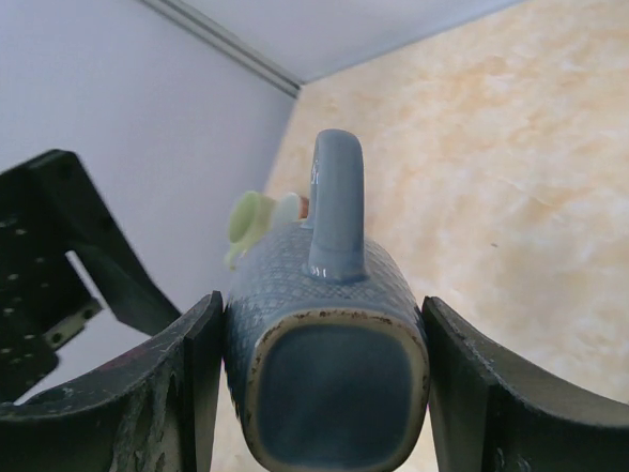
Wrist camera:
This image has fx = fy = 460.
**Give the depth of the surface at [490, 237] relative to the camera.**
Approx. 17.4 inches.

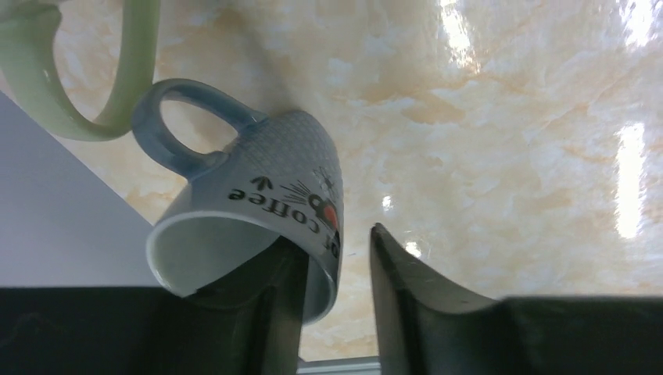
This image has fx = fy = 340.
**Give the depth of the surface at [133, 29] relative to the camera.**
Approx. 4.8 inches.

